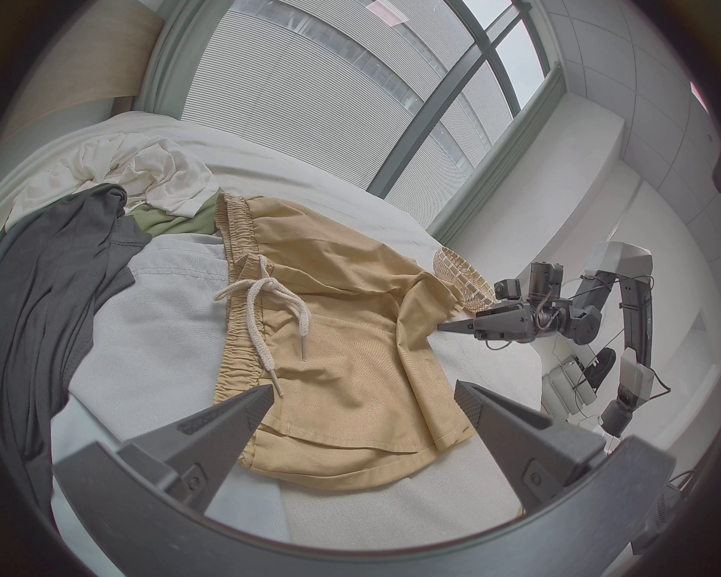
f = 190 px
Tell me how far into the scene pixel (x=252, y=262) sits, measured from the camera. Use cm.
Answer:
roughly 16.6 centimetres
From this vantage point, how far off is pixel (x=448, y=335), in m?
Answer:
roughly 0.369 metres
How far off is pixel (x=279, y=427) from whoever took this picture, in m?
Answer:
roughly 0.107 metres
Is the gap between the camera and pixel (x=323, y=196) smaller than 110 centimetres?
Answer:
yes
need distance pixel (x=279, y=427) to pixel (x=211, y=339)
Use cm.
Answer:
roughly 8.1 centimetres
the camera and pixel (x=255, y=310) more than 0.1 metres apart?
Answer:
yes
